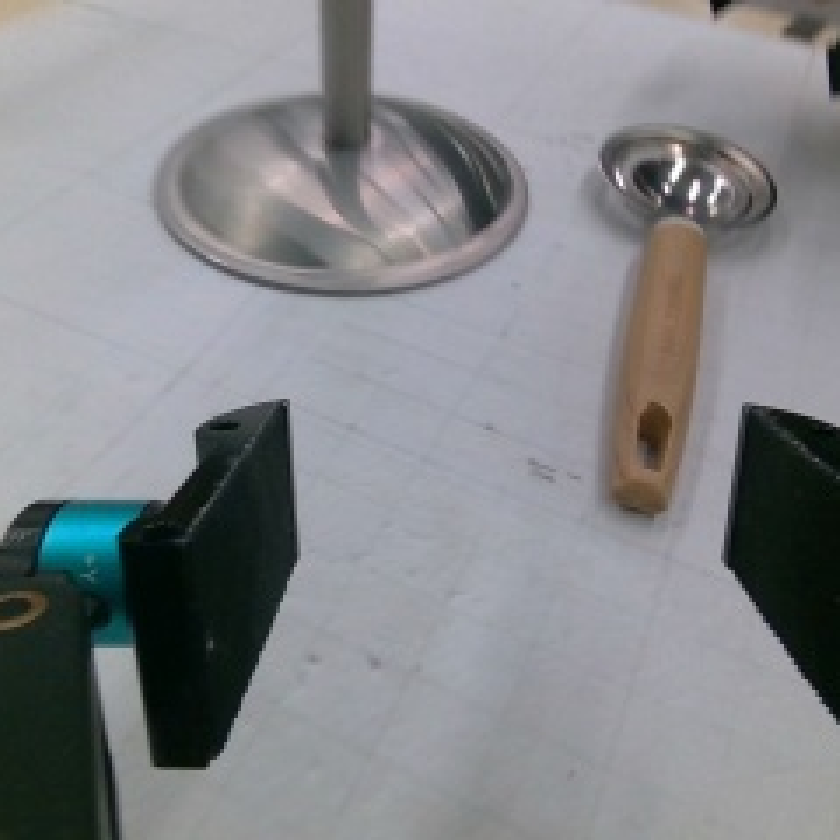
**Question:** Grasp planning: width of the wooden handle located at 659,358?
**Answer:** 0.021 m

